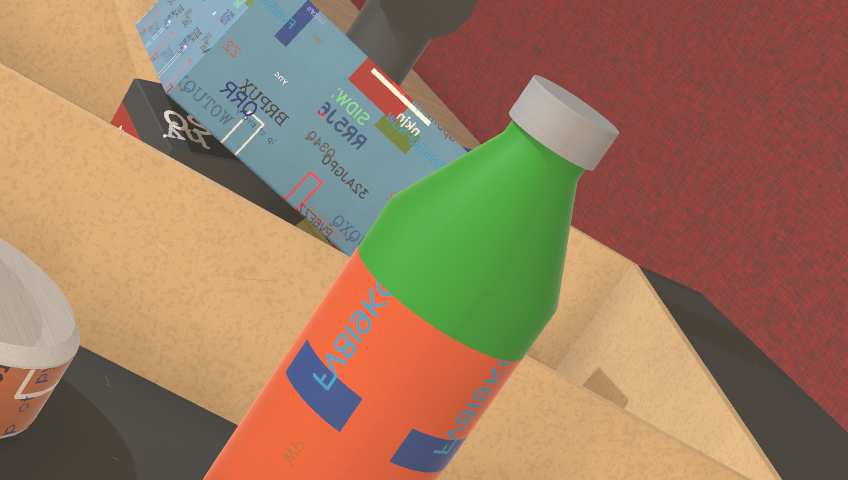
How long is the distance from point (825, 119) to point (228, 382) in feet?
11.316

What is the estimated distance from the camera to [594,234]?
14.362ft

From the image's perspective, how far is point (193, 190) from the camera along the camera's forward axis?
22.92 inches

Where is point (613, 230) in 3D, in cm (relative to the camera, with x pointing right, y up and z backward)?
(48.4, 2.4, -432.6)

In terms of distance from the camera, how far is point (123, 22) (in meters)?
0.814

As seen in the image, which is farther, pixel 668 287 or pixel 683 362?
pixel 668 287

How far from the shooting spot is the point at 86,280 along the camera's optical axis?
1.932 feet

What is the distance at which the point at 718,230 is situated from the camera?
4037 mm

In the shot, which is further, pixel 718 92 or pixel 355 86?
pixel 718 92

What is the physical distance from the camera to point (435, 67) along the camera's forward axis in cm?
522.6

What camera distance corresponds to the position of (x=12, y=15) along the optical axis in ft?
2.643

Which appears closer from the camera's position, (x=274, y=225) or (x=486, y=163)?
(x=486, y=163)

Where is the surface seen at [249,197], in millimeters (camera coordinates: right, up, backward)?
(-70, 17, -678)

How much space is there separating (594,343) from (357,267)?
412 millimetres

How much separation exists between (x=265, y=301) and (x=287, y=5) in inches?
4.18

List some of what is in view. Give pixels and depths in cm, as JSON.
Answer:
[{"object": "box", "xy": [296, 106], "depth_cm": 61.5}]

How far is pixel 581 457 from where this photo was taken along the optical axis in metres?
0.642

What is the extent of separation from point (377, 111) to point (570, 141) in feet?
0.510
